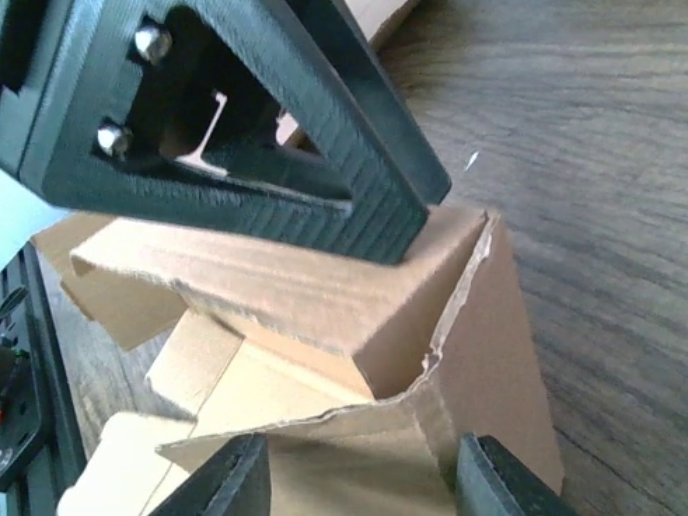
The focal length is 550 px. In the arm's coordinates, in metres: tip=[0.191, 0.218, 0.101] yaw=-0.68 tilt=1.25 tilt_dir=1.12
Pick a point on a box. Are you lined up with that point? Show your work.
Box: at (363, 459)
Going straight down, the gripper lands at: (363, 469)
Offset right in the picture ≈ 0.000 m
Offset up in the picture ≈ 0.002 m
Picture right, in the arm's axes = (cos(yaw), sin(yaw)) = (cos(-0.68), sin(-0.68)) = (0.778, -0.629)
Picture up, in the arm's axes = (-sin(yaw), cos(yaw)) = (0.629, 0.778)
Move = offset right × picture right + offset up × picture up = 0.000 × (0.778, -0.629) + 0.002 × (0.629, 0.778) = (0.001, 0.002) m
New position = tip + move = (0.191, 0.218) + (0.001, 0.002) = (0.192, 0.220) m
Length of the move = √(0.001² + 0.002²) = 0.002 m
Lined up (within 0.02 m)? 0.002 < 0.02, so yes
